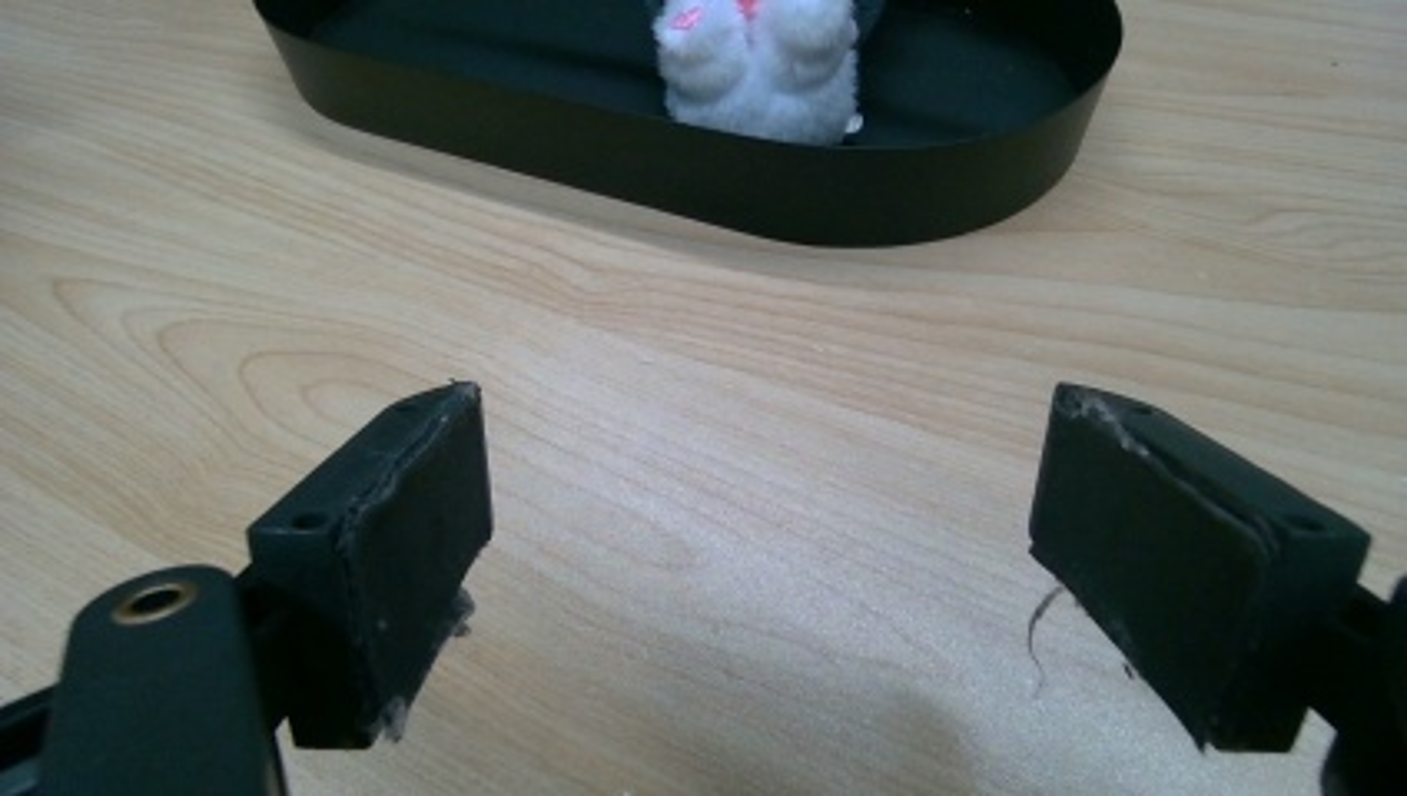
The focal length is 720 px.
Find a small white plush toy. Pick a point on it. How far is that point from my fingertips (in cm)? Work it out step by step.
Where the fingertips would meet: at (759, 439), depth ~ 11.2 cm
Small white plush toy: at (754, 54), depth ~ 17.8 cm
Ahead = object depth - fingertip depth = 17.8 - 11.2 = 6.6 cm
Right of the fingertips ~ 0.4 cm
Down from the fingertips ~ -9.2 cm
Distance = sqrt(ahead**2 + right**2 + down**2) = sqrt(6.6**2 + 0.4**2 + (-9.2)**2) = 11.3 cm
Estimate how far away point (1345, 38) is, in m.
0.251
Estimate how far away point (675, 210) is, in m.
0.204
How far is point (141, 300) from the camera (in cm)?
19.5
